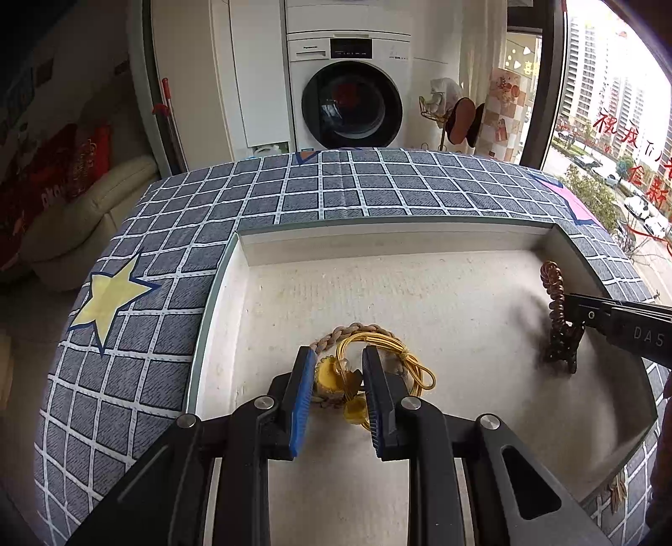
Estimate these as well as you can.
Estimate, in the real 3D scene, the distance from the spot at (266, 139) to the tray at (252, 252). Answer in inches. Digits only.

51

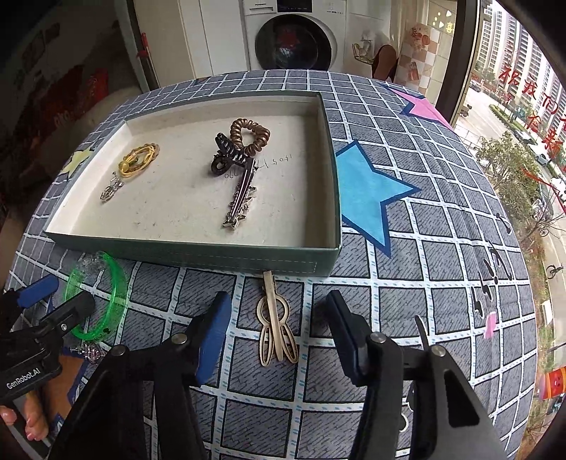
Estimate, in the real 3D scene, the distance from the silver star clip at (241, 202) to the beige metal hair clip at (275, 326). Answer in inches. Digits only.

4

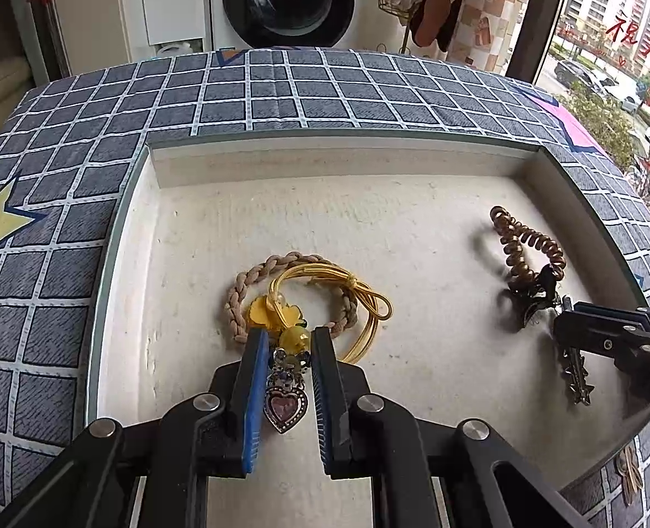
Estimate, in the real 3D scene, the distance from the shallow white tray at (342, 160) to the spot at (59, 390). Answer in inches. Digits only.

8

